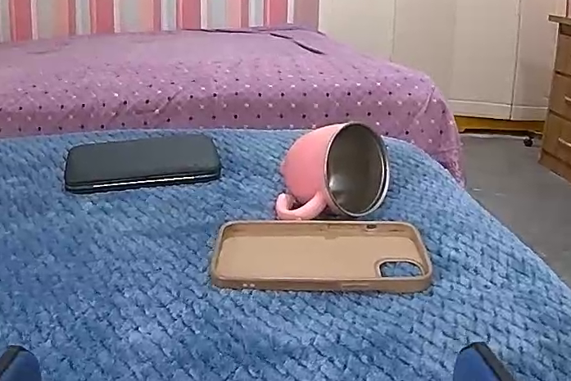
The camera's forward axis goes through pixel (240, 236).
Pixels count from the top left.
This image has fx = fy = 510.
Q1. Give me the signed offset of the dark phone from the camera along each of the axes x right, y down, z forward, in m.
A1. (-0.078, -0.049, 0.493)

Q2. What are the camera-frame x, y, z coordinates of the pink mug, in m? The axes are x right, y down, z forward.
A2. (0.096, -0.028, 0.448)

